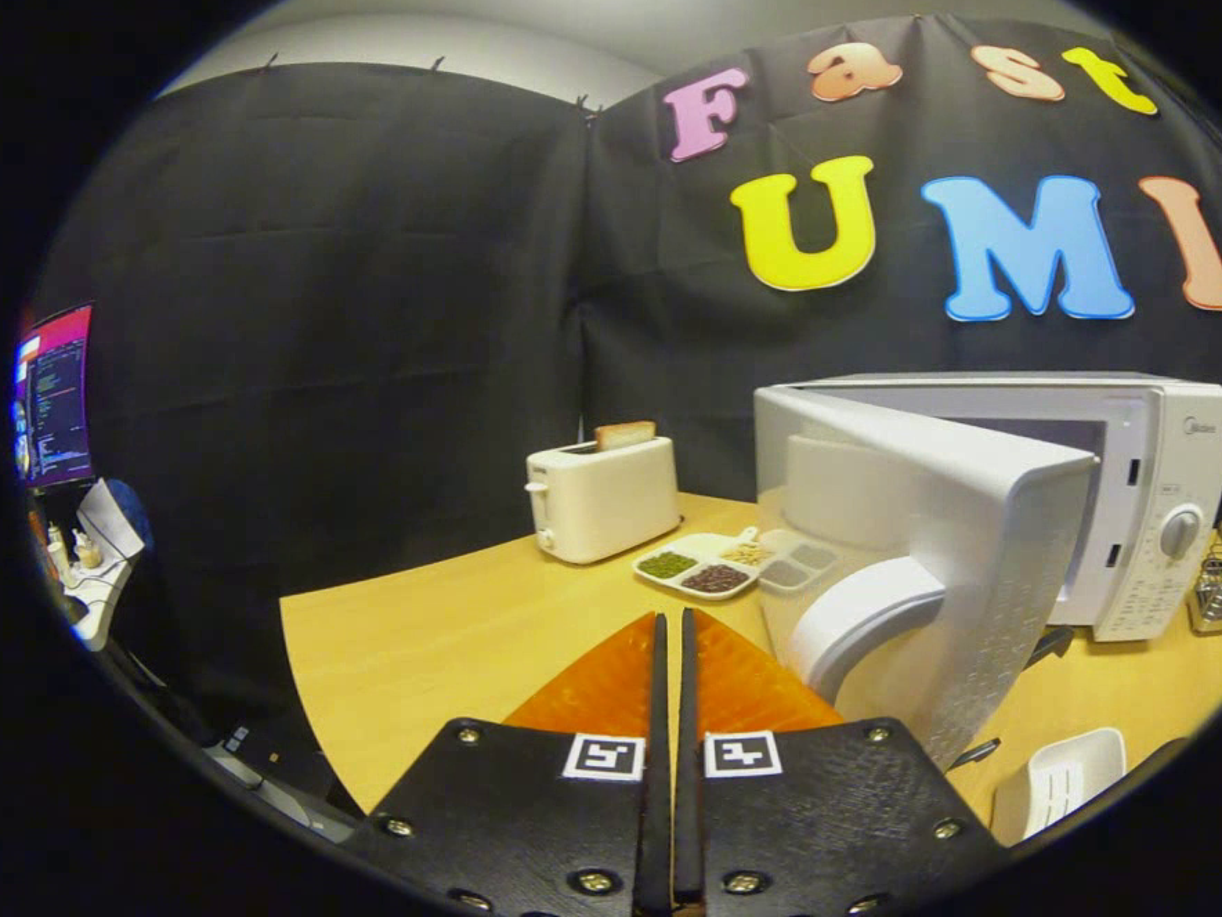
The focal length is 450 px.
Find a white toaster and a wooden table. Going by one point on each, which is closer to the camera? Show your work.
White toaster: pixel (602, 495), depth ~ 58.1 cm
Wooden table: pixel (431, 639), depth ~ 38.0 cm
Depths: 38.0 < 58.1
Closer to the camera: wooden table
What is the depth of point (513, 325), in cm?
97.9
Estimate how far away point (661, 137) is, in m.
0.939
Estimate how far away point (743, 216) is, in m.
0.828
